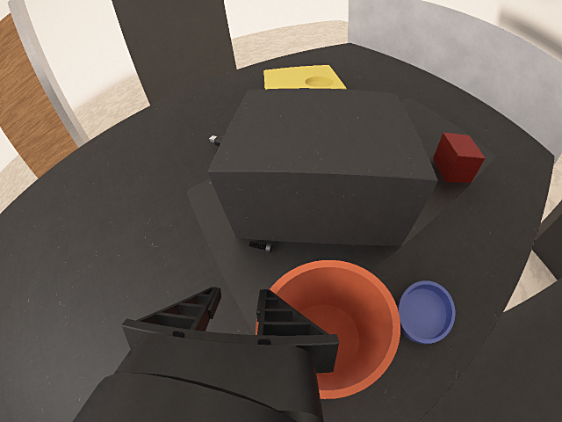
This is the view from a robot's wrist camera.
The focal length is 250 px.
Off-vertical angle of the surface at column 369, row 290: 2°
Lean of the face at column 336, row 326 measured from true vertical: 90°
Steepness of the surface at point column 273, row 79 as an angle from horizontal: 0°
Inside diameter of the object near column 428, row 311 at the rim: 5.0 cm
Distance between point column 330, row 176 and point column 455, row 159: 19.5 cm
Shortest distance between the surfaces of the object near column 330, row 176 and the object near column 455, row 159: 7.9 cm
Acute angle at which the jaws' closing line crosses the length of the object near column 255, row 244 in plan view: 16°
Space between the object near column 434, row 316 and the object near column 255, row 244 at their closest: 12.6 cm
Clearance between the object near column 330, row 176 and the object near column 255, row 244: 0.4 cm
